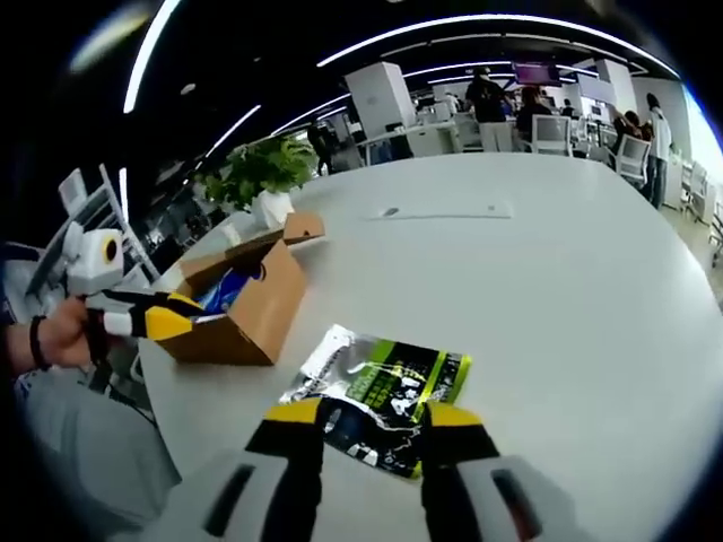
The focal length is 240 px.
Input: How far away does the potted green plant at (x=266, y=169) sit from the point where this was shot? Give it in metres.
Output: I'd estimate 0.602 m.
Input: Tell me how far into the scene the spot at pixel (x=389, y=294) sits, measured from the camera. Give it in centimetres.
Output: Somewhere near 29.7 cm.
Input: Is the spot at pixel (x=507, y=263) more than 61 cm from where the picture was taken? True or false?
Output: false
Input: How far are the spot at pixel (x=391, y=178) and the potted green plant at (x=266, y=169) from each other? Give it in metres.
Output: Roughly 0.404 m in a straight line.
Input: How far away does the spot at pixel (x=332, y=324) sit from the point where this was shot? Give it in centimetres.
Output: Depth: 28.7 cm.
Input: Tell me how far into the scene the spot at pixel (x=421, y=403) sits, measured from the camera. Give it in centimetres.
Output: Around 17.4 cm.
